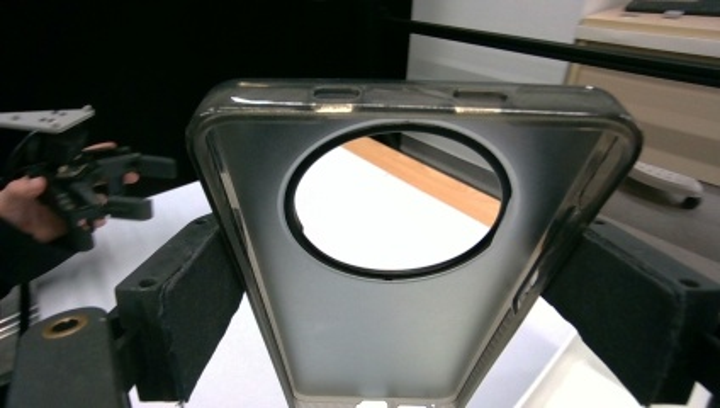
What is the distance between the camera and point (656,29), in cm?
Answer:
Approx. 107.4 centimetres.
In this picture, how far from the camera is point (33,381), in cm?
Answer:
Approx. 5.0 centimetres.
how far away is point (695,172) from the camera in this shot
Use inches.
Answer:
Approx. 45.4 inches.
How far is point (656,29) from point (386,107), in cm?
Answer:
Approx. 142.4 centimetres.
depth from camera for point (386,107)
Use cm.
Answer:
Approx. 5.7 centimetres.
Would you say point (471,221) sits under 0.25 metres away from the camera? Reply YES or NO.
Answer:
NO.
